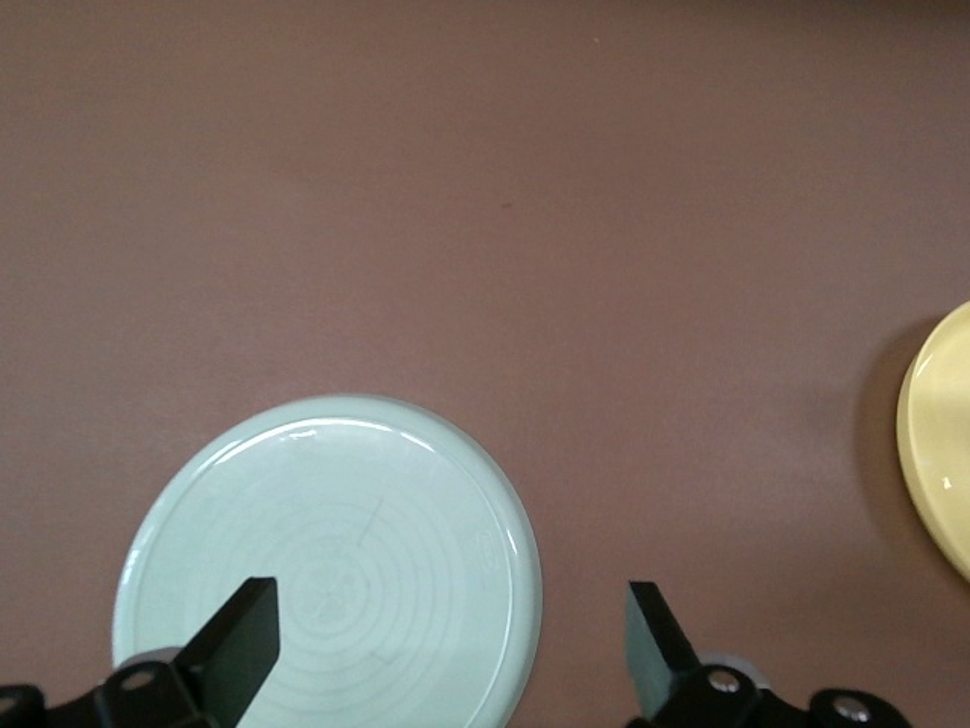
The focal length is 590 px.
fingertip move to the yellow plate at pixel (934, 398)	0.241 metres to the right / 0.036 metres up / 0.142 metres forward
